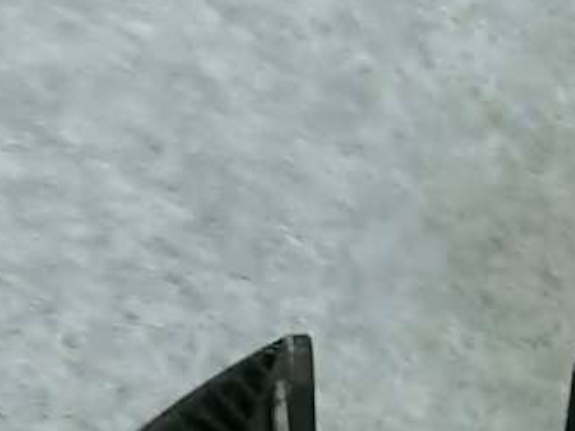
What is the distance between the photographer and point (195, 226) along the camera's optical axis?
21.5 cm

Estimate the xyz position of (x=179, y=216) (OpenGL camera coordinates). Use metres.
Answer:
(-0.029, 0.000, -0.215)

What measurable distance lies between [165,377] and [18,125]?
0.249 ft

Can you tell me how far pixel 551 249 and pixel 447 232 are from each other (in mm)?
32

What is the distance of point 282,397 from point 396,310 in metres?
0.111

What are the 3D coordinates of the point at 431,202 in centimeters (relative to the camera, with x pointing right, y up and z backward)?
(4.1, 0.4, -22.4)

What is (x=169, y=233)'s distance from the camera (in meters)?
0.214

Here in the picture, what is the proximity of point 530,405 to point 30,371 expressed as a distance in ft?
0.455

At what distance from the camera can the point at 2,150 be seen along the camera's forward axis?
0.683 feet

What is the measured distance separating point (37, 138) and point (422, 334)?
11.7 cm

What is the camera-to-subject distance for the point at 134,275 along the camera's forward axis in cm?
21.3

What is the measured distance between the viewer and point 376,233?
223mm

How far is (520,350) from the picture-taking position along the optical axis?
22.5cm

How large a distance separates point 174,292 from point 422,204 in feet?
0.242

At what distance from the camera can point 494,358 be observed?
225 millimetres

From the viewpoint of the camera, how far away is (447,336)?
8.81 inches

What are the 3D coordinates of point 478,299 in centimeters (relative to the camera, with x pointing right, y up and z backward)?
(5.5, -2.4, -22.5)

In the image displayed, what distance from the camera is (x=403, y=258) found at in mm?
223
